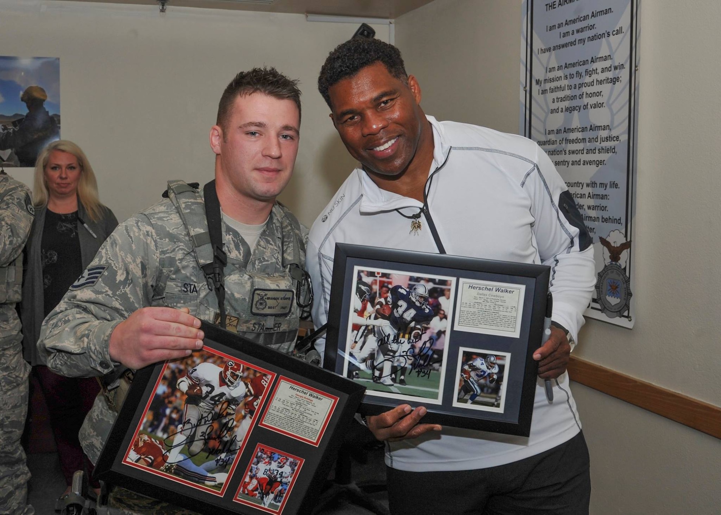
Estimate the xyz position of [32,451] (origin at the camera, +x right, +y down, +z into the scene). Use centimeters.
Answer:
(-234, 139, 425)

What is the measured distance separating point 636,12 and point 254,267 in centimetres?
180

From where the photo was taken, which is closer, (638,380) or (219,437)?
(219,437)

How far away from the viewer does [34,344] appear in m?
3.72

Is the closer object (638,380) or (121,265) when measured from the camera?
(121,265)

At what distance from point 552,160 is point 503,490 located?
1725 mm

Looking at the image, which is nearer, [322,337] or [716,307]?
[322,337]

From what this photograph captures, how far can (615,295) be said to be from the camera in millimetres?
2518

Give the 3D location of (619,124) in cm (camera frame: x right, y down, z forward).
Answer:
(106, -54, 243)

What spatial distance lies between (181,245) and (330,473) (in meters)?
2.84

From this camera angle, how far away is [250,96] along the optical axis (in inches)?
67.1

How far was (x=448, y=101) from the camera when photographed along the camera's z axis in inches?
152

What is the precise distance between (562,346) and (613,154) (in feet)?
4.21

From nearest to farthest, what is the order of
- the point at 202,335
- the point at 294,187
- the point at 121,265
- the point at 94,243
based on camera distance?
the point at 202,335 < the point at 121,265 < the point at 94,243 < the point at 294,187

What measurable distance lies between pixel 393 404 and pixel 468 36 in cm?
279

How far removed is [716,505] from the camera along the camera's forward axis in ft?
6.88

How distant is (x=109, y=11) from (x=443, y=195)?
11.7ft

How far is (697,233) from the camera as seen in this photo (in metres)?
2.15

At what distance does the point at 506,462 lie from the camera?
155 centimetres

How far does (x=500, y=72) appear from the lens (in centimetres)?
328

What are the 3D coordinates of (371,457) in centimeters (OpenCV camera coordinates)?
(8, 147, 438)

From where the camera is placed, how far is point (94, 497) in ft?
10.8

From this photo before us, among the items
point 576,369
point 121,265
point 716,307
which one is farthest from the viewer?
point 576,369
